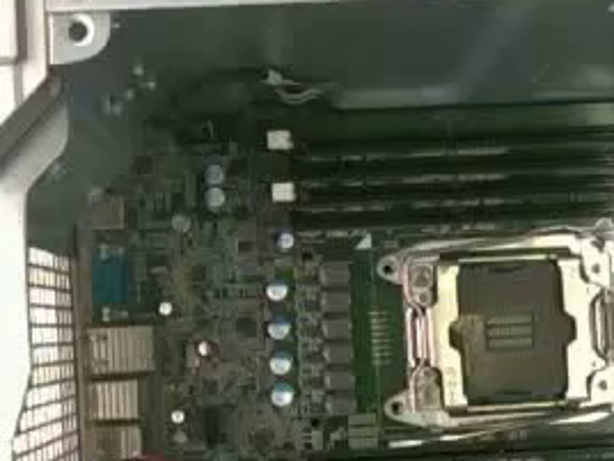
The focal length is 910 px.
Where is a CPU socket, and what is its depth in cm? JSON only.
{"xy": [514, 315], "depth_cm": 35.9}
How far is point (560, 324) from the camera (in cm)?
36.0
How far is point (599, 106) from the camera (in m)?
0.361
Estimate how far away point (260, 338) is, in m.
0.359
